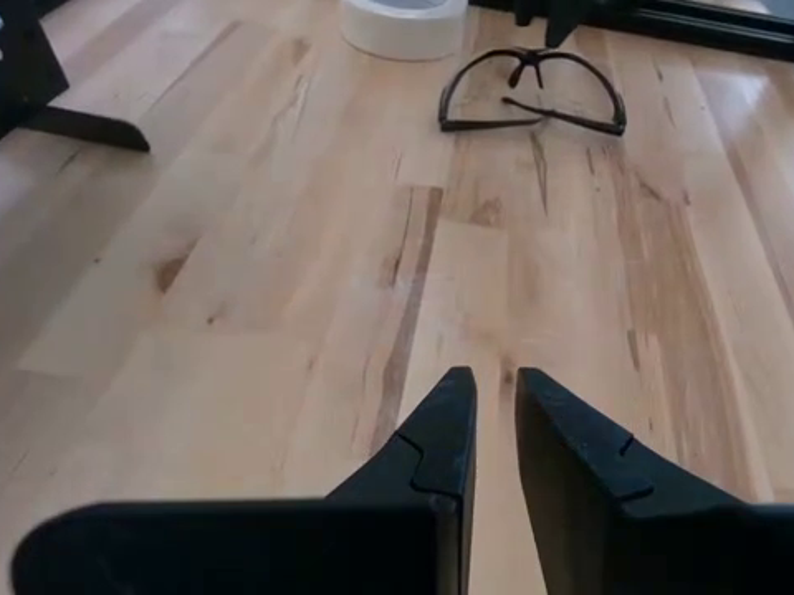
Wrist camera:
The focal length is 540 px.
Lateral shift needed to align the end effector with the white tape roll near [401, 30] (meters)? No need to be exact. left: 0.06
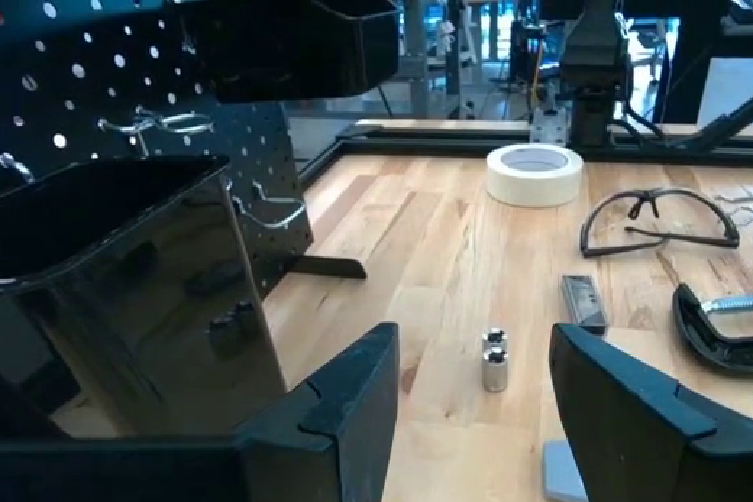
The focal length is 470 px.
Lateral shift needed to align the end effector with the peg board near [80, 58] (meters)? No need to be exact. left: 0.19
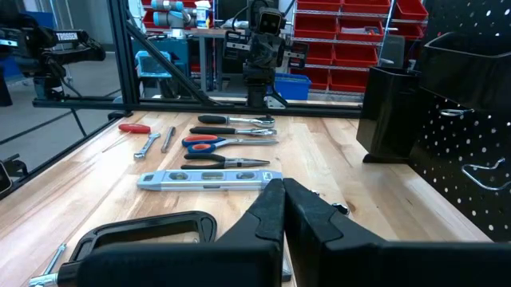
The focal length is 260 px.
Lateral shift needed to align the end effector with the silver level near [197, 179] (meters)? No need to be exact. left: 0.10
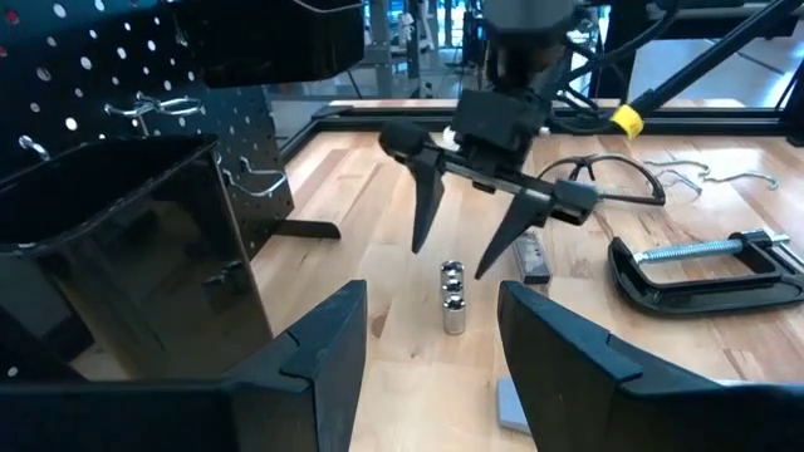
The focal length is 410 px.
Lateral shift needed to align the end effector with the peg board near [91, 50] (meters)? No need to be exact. left: 0.19
